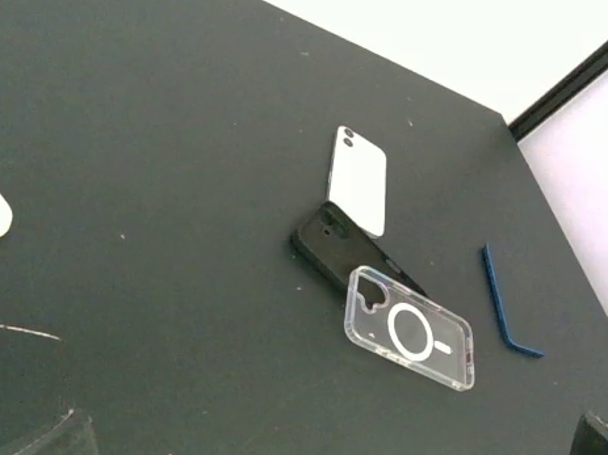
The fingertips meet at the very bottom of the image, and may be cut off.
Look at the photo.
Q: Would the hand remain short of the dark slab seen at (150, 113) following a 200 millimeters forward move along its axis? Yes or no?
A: yes
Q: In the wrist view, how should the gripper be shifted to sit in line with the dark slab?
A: Relative to where the gripper currently aims, the dark slab lies 162 millimeters left and 0 millimeters up.
